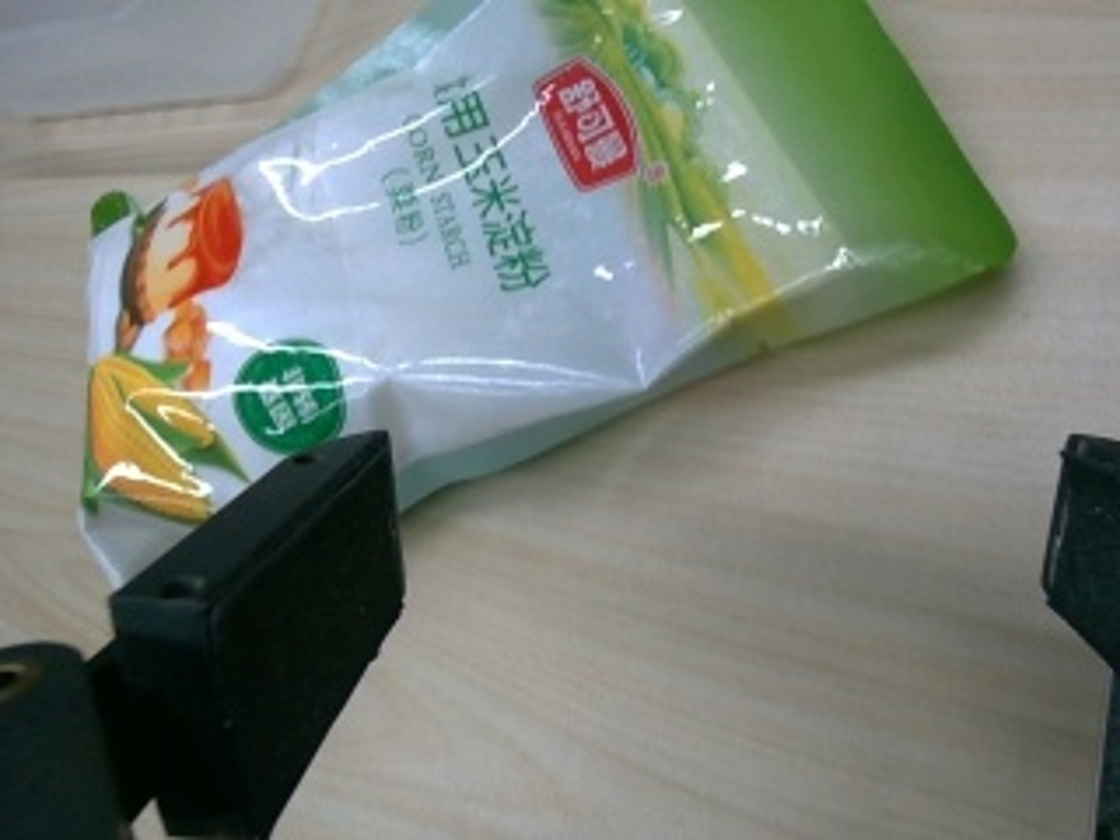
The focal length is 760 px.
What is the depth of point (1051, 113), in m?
0.15
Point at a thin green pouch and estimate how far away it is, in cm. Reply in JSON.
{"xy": [603, 190], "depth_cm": 17.3}
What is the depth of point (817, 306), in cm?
14.6
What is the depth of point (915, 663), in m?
0.14
